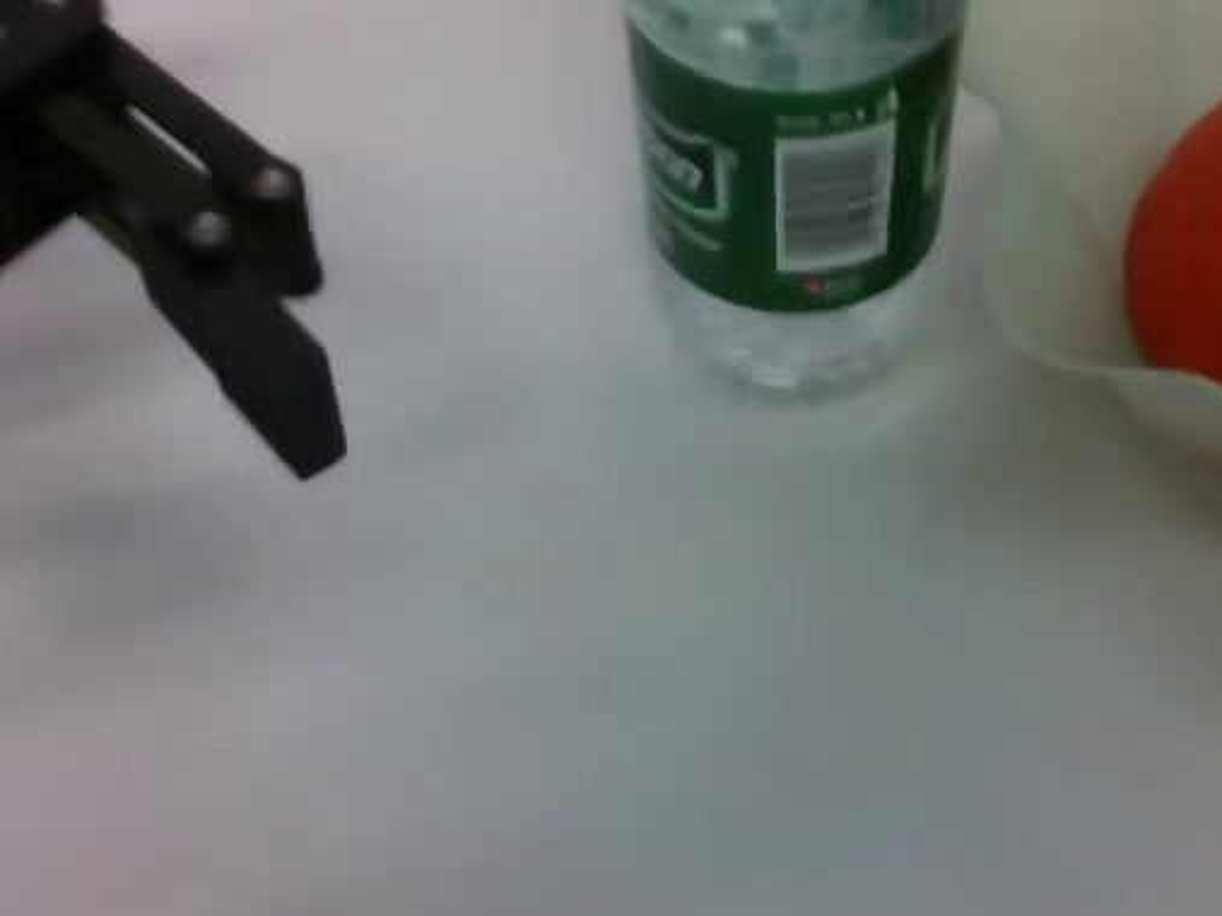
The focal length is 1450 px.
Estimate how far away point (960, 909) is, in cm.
24.8
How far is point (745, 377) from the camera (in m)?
0.301
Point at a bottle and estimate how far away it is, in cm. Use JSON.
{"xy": [796, 169], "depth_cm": 24.9}
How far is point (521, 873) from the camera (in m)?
0.251
